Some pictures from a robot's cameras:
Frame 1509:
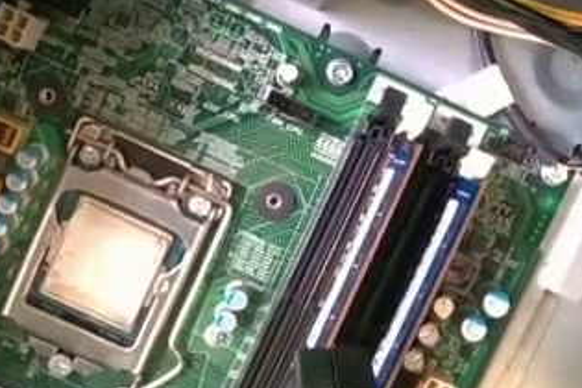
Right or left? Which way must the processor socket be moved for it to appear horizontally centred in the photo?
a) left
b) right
b) right

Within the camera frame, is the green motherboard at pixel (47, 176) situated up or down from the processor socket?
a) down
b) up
b) up

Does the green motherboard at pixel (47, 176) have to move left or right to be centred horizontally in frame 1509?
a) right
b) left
a) right

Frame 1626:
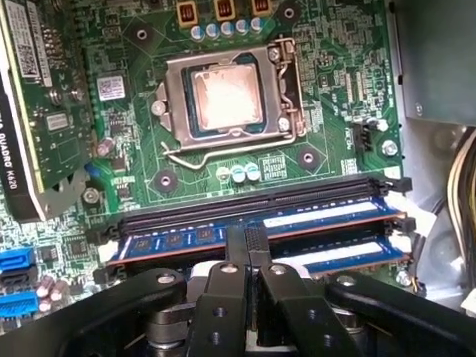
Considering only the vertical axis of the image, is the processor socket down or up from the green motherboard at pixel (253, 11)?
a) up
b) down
b) down

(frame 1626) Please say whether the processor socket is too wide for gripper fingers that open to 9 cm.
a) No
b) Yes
a) No

